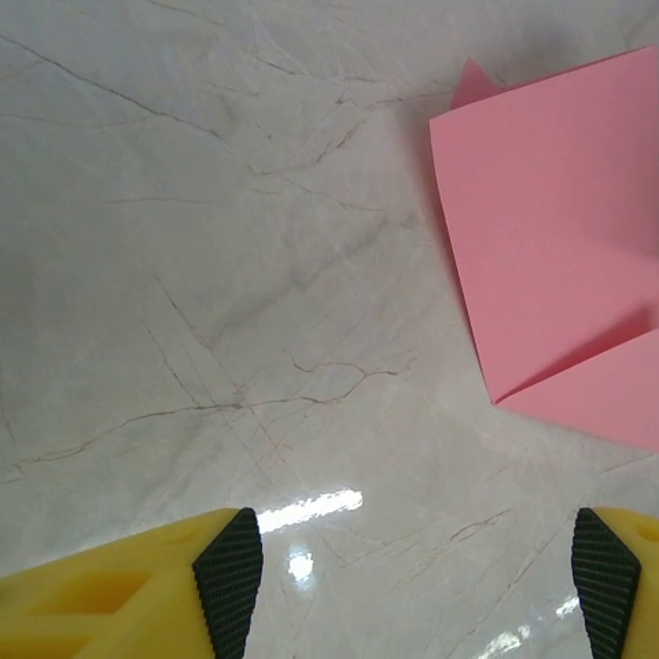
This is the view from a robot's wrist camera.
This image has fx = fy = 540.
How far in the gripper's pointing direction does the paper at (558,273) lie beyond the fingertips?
0.122 m or so.
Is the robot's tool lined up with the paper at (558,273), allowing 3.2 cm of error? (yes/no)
no
